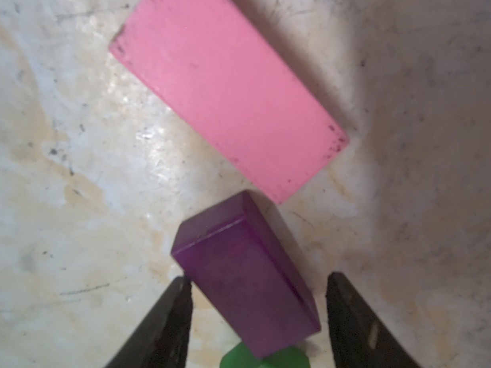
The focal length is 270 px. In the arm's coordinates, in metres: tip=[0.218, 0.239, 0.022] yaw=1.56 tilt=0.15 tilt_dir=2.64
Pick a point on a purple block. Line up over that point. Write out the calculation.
Purple block: at (234, 261)
Spot straight below the gripper: (256, 295)
Gap right in the picture ≈ -0.007 m
Gap up in the picture ≈ 0.015 m
Picture right, in the arm's axes = (cos(yaw), sin(yaw)) = (cos(1.56), sin(1.56)) = (0.011, 1.000)
Picture up, in the arm's axes = (-sin(yaw), cos(yaw)) = (-1.000, 0.011)
Move = gap right × picture right + gap up × picture up = -0.007 × (0.011, 1.000) + 0.015 × (-1.000, 0.011) = (-0.015, -0.007) m
Target = tip + move = (0.218, 0.239) + (-0.015, -0.007) = (0.203, 0.232) m
Length of the move = √((-0.015)² + (-0.007)²) = 0.017 m
Lined up already (within 0.02 m)? 0.017 < 0.02, so yes
